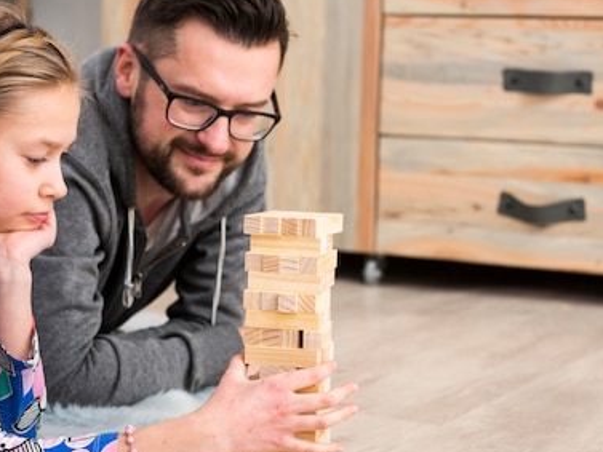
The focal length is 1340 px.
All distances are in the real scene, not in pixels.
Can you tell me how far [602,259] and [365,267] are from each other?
475 mm

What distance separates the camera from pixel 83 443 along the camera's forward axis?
3.97 feet

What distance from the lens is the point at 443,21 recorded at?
254 centimetres

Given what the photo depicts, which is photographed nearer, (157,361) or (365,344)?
(157,361)

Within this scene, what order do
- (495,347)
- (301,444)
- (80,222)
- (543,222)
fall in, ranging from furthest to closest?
(543,222)
(495,347)
(80,222)
(301,444)

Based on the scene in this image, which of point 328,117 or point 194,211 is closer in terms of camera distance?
point 194,211

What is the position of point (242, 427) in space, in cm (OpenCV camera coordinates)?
(-5, 18, 121)

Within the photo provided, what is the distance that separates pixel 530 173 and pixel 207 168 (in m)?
1.10

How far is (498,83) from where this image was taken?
8.21 ft

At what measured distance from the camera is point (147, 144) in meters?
1.54

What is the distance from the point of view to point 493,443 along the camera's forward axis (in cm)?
155

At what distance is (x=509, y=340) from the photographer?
7.04 ft

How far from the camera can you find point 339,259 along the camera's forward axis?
9.66ft

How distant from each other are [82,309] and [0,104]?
0.33 m

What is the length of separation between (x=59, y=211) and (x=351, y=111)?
1.22 metres

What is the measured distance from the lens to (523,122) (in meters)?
2.49

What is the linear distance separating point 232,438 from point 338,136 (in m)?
1.50

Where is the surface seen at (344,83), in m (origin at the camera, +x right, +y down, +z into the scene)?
(0.08, -0.28, 2.64)

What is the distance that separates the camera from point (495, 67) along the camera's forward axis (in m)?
2.50

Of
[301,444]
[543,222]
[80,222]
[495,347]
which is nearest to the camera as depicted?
[301,444]

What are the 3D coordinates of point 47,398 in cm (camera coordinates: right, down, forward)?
(-29, 20, 154)

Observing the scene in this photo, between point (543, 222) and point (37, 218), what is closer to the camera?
point (37, 218)

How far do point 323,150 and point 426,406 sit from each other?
3.38 feet
